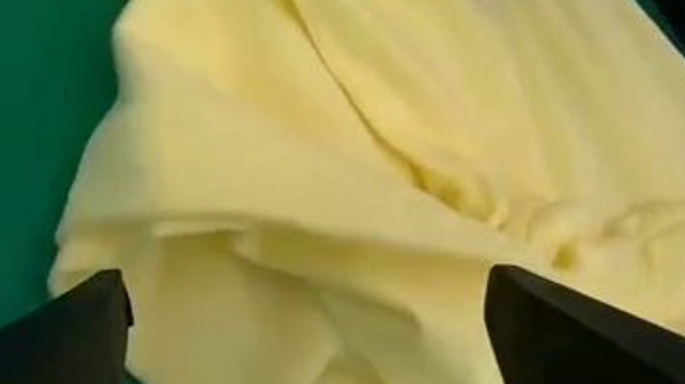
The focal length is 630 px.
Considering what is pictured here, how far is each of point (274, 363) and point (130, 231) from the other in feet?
0.150

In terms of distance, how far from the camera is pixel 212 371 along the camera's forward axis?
0.138 metres

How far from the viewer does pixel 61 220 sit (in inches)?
5.00

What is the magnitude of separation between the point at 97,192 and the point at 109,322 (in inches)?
1.74

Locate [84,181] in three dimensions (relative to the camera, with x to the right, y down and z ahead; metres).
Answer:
(-0.055, -0.002, 0.128)

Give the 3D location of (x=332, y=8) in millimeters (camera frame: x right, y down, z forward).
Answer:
(-3, -50, 175)

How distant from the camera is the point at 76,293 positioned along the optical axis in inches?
3.47

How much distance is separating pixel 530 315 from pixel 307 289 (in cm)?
6.7

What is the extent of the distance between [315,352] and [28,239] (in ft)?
0.231

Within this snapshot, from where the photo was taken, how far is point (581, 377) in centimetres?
8.6

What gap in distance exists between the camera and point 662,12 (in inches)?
16.00

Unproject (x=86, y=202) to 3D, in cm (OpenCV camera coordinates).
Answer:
(-5.3, 0.2, 12.5)

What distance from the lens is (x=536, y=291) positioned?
3.82 inches

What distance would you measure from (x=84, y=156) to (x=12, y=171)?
1.6cm

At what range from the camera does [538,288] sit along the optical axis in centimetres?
9.9

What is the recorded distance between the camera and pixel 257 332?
146 mm

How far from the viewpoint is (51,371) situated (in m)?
0.069
